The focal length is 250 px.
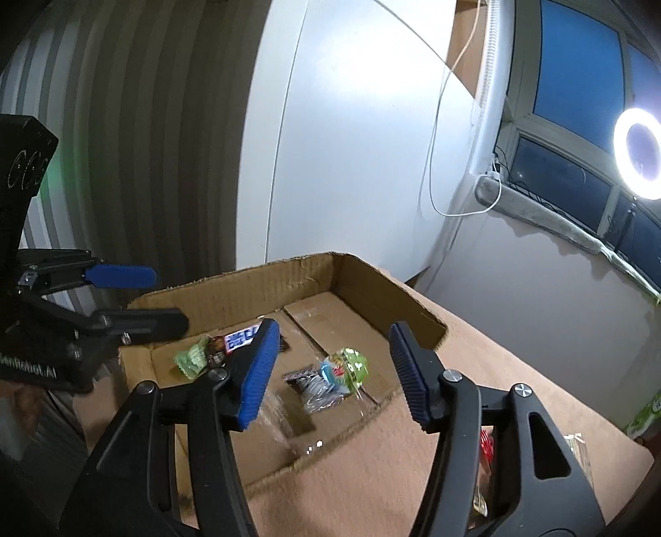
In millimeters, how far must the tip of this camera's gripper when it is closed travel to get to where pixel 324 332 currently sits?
142

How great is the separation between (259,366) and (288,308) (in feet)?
0.653

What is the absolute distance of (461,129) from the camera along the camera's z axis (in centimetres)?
48.1

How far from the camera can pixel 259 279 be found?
0.823 ft

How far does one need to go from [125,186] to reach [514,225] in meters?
0.821

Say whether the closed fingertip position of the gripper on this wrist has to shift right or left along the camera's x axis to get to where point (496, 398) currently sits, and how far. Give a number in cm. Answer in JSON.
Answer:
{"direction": "right", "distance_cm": 5.6}

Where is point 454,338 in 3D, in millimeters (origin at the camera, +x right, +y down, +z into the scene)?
(163, 103, 300)

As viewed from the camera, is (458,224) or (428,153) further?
(458,224)

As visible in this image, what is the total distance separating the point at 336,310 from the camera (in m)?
0.299

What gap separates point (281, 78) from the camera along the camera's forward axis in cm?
16.4

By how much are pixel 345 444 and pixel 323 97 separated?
30.9 cm

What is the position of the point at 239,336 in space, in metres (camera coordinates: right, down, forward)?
(-0.083, 0.067, 0.211)

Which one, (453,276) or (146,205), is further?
(453,276)

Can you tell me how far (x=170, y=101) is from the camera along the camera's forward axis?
20.1cm

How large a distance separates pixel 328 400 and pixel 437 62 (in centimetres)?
49.6

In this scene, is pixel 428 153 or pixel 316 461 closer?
pixel 316 461

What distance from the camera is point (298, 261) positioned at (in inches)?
10.94

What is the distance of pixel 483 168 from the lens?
0.740 metres

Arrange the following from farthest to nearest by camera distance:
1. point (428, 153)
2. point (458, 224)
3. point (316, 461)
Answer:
1. point (458, 224)
2. point (428, 153)
3. point (316, 461)

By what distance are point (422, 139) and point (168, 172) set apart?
0.388 meters

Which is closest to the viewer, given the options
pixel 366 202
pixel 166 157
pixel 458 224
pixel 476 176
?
pixel 166 157

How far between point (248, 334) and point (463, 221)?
0.673 meters

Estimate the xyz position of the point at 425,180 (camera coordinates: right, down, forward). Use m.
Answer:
(0.183, -0.157, 0.459)

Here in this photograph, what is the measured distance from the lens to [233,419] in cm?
6.1

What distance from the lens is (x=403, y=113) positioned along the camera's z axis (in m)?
0.311

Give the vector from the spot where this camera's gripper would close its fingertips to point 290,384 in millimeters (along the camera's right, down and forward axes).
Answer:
(-37, 71, 72)

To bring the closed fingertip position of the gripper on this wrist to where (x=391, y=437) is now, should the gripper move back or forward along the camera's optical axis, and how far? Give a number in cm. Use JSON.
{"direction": "forward", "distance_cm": 4.6}
